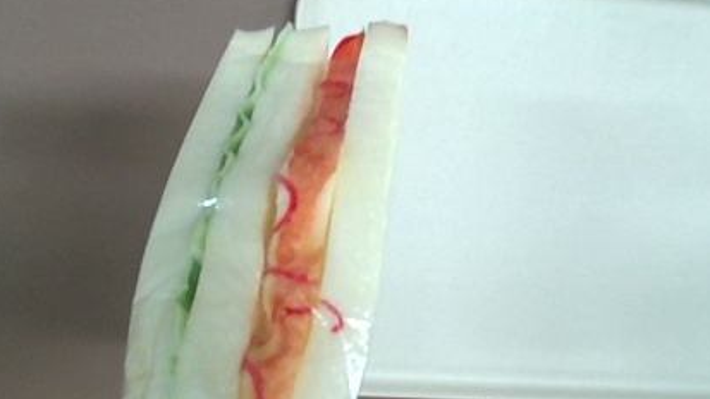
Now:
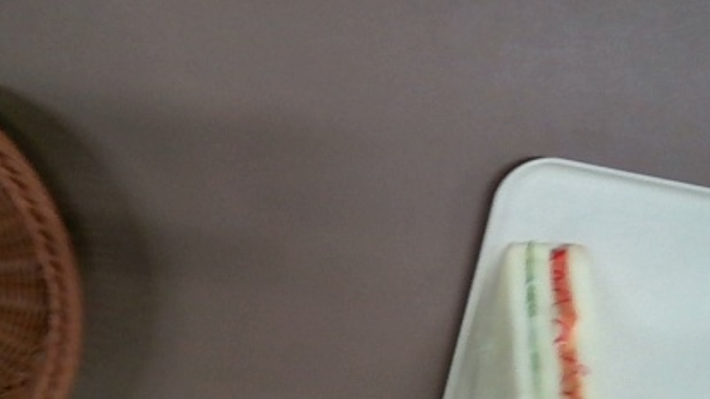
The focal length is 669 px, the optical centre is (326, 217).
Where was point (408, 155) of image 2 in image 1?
out of view
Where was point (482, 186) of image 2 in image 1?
out of view
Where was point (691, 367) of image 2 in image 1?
[543, 187]
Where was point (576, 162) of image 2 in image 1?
out of view
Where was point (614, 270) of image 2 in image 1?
[445, 85]
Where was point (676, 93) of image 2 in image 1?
out of view
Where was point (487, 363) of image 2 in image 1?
hidden
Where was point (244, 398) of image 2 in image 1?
[47, 290]
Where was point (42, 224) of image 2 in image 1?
out of view
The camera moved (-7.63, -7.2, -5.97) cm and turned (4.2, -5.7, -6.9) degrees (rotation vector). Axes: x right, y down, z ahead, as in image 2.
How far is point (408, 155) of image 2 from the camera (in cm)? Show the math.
Same point in image 1: out of view, so can't triangulate
Estimated depth ≈ 43.0 cm
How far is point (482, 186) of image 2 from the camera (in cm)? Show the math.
Same point in image 1: out of view, so can't triangulate
Estimated depth ≈ 43.2 cm
